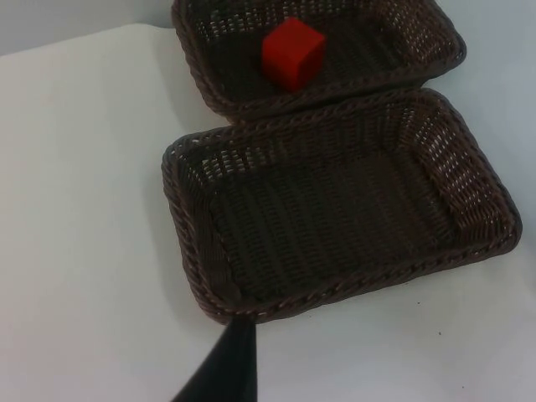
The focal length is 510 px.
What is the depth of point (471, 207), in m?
0.49
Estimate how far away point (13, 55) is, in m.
0.62
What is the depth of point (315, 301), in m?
0.41
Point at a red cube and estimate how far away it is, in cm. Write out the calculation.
Location: (293, 52)
Endpoints: (274, 81), (308, 26)
Size in pixels = sqrt((308 - 274)^2 + (81 - 26)^2) = 65 px
Real size ≈ 6.8 cm
Distance from the camera = focal length * real size / size in pixels = 510 * 6.8 / 65 = 53.4 cm
